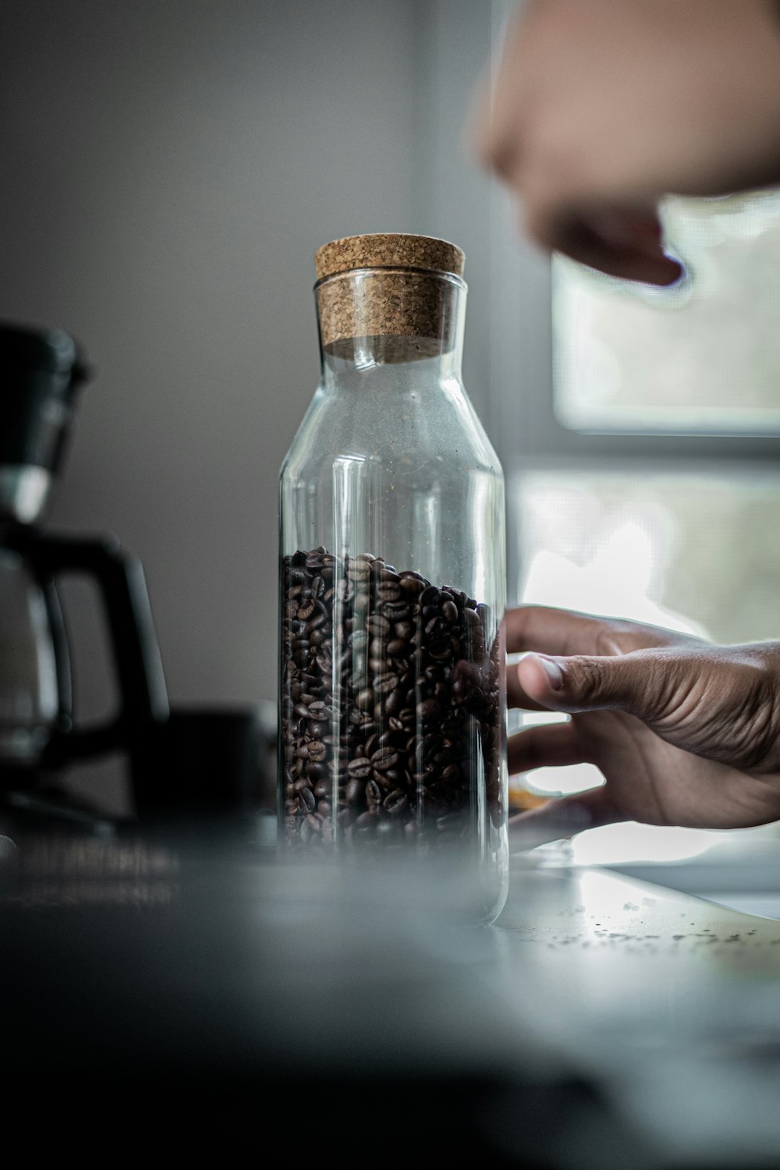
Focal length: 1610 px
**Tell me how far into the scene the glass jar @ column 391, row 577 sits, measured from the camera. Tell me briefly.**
0.655 m, roughly.

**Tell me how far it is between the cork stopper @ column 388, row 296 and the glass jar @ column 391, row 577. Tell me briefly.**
Close to 0.118 m.

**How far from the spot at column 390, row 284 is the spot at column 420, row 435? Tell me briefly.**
Looks like 0.064 m.

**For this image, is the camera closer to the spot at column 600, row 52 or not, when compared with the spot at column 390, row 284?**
Yep.

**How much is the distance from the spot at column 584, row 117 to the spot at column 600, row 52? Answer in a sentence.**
I'd say 0.022 m.

